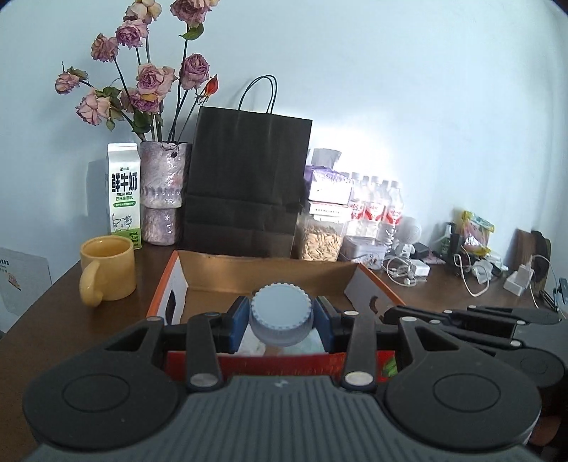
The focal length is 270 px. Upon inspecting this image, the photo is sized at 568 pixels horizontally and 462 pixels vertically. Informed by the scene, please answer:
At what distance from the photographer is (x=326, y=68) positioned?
594mm

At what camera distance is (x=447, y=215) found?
0.785 meters

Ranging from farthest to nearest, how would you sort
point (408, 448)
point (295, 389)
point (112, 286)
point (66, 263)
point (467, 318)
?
point (66, 263) → point (112, 286) → point (467, 318) → point (295, 389) → point (408, 448)

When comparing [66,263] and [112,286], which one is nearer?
[112,286]

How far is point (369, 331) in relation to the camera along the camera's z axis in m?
0.087

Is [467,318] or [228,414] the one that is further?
[467,318]

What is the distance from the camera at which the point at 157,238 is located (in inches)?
22.70

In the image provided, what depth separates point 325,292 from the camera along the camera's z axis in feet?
1.583

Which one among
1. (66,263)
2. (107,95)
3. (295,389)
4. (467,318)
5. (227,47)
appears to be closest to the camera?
(295,389)

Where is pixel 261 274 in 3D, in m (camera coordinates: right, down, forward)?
(-0.034, 0.063, 0.444)

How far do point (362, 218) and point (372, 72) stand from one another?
0.422 metres

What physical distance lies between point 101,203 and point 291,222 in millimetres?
547

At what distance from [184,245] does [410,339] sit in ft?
1.917

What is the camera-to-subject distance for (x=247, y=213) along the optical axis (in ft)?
1.924

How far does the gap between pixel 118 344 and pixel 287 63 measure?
0.703m

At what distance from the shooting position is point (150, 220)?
0.563 meters

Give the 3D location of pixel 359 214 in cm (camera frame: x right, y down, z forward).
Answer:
(20.7, -6.0, 68.8)

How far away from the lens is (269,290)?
0.156 meters

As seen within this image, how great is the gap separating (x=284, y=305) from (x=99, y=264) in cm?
31.5

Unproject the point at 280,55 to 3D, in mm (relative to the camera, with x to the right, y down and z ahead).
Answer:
(-4, -468, 568)

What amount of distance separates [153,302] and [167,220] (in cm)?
35.3

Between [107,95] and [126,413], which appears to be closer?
[126,413]

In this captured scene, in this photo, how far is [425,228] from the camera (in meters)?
0.787
